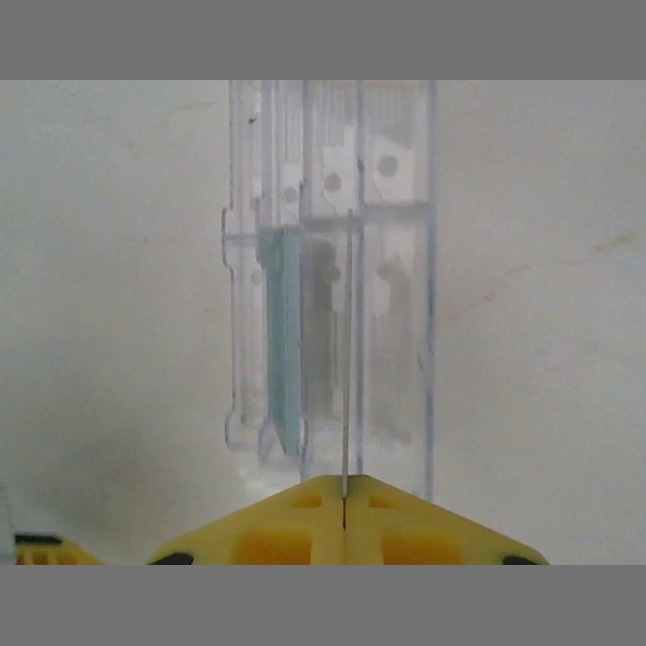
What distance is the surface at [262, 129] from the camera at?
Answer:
Its depth is about 25.1 centimeters.
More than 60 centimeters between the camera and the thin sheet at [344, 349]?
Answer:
no
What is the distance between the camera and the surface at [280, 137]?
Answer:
Somewhere near 24.9 centimeters.
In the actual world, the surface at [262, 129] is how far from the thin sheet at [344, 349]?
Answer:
Estimated: 11.9 centimeters.
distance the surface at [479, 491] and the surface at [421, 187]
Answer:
Around 15.0 centimeters, point to point.
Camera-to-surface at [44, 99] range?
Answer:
About 27.8 centimeters.
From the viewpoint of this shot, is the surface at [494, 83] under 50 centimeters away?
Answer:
yes
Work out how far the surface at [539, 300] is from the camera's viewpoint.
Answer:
The surface at [539, 300] sits about 22.6 centimeters away.
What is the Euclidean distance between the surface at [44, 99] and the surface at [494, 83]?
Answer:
It comes to 24.1 centimeters.
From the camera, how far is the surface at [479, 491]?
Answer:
Approximately 23.8 centimeters.
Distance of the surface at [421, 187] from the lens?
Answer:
Approximately 23.4 centimeters.
